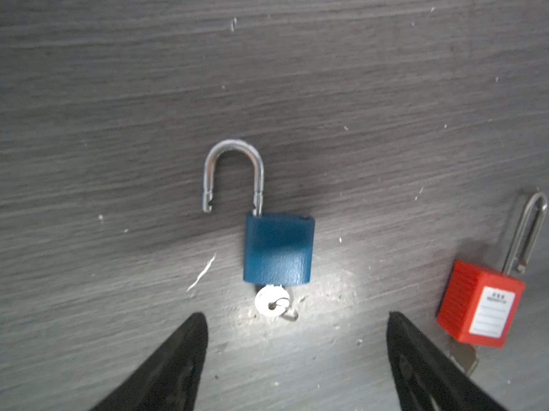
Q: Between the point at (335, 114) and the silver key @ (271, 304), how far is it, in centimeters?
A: 10.9 cm
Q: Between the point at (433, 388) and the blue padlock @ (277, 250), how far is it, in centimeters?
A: 7.9 cm
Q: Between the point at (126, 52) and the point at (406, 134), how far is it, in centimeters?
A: 15.4 cm
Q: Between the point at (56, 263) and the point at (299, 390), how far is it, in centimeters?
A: 15.8 cm
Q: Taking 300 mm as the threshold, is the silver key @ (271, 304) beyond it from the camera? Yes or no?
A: No
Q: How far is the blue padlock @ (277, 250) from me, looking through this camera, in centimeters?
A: 12.4 cm
